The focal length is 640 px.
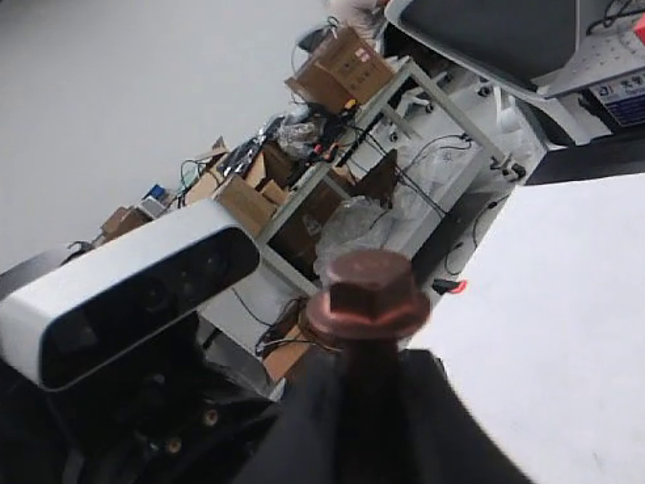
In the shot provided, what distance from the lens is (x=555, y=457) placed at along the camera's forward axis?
1.544 ft

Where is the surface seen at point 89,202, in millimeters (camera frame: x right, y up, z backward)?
(-1149, 199, -3280)

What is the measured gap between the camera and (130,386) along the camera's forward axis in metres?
0.236

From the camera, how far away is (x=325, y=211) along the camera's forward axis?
2249 mm

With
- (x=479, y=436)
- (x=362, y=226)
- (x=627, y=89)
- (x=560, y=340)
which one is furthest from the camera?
(x=362, y=226)

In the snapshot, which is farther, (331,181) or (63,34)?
(63,34)

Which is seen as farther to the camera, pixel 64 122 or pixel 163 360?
pixel 64 122

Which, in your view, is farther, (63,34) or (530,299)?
(63,34)

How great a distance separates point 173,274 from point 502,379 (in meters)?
0.428

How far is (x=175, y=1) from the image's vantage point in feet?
10.843

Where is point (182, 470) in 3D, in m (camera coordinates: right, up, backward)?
(-0.045, -0.074, -0.220)

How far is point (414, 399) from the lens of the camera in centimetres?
9.6

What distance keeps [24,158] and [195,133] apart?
814 millimetres

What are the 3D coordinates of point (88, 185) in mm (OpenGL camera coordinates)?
(-1156, 283, -3277)

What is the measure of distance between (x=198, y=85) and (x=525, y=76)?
232.0cm

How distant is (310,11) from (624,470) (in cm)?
329.8

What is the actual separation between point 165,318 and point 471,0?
3.604 feet

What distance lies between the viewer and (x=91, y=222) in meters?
3.285

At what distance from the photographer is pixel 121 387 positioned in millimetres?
234

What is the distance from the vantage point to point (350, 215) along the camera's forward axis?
2178 millimetres

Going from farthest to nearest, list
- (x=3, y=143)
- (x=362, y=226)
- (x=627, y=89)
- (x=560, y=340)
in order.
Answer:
1. (x=3, y=143)
2. (x=362, y=226)
3. (x=627, y=89)
4. (x=560, y=340)

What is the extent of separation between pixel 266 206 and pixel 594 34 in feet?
4.295

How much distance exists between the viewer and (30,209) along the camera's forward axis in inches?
127.63
